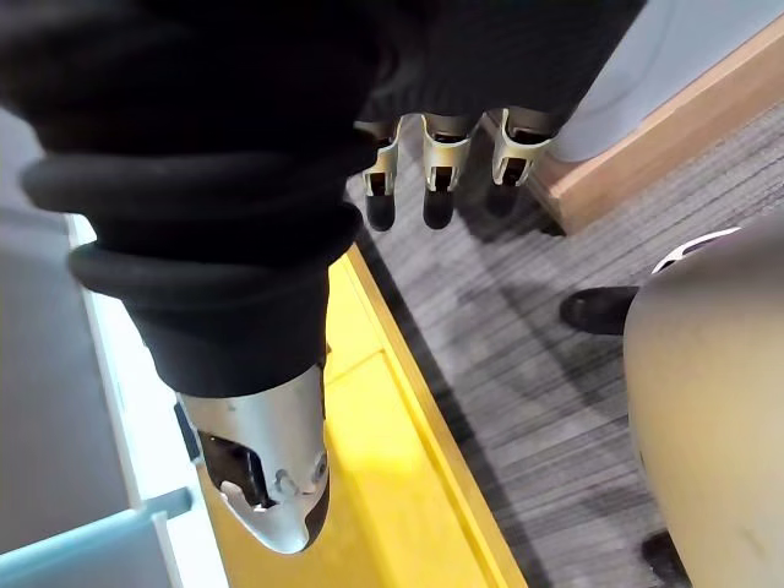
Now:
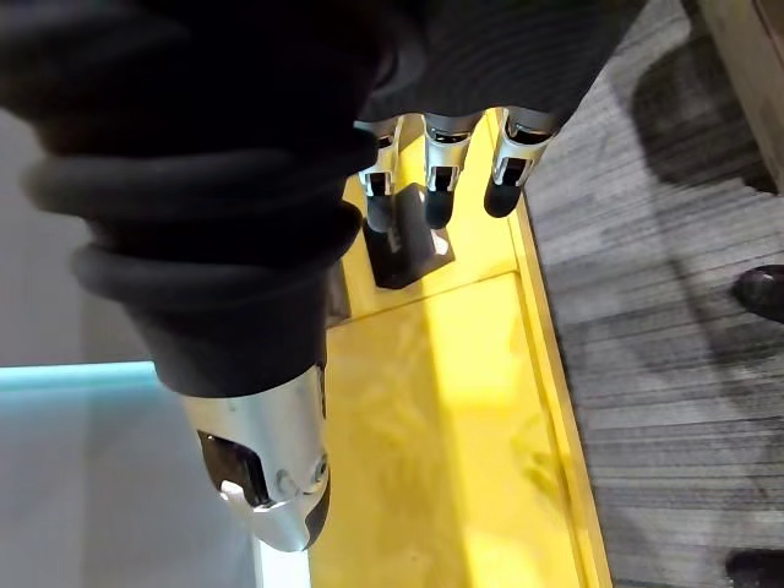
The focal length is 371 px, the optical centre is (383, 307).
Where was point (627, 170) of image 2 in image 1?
[458, 239]
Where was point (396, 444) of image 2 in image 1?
[320, 552]
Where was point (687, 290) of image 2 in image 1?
[530, 325]
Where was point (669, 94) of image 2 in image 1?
[469, 176]
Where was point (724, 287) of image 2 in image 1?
[555, 315]
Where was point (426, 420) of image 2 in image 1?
[341, 518]
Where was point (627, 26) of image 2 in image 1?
on the gripper
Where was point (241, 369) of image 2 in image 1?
on the gripper
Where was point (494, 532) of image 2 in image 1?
out of view
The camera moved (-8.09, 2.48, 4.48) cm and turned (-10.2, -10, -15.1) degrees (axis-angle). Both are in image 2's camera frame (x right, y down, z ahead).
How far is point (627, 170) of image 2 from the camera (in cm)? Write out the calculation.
In image 1: (458, 239)
Lens distortion: small
With the camera's turn undone = (458, 239) rotated by (10.2, 10, 15.1) degrees = (560, 196)
Disparity in x = 560 - 627 = -67 px
Pixels from centre = 560 - 383 = 177 px
Depth = (focal length × move right - pixels from centre × move ahead) / disparity = (371 × (-8.09) - 177 × 4.48) / (-67) = (-3001.39 - 792.96) / (-67) = -3794.35 / (-67) = 56.6 cm
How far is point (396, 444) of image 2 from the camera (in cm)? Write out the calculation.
In image 1: (320, 552)
Lens distortion: small
With the camera's turn undone = (320, 552) rotated by (10.2, 10, 15.1) degrees = (341, 449)
Disparity in x = 341 - 396 = -55 px
Pixels from centre = 341 - 383 = -42 px
Depth = (focal length × move right - pixels from centre × move ahead) / disparity = (371 × (-8.09) - (-42) × 4.48) / (-55) = (-3001.39 - (-188.16)) / (-55) = -2813.23 / (-55) = 51.1 cm
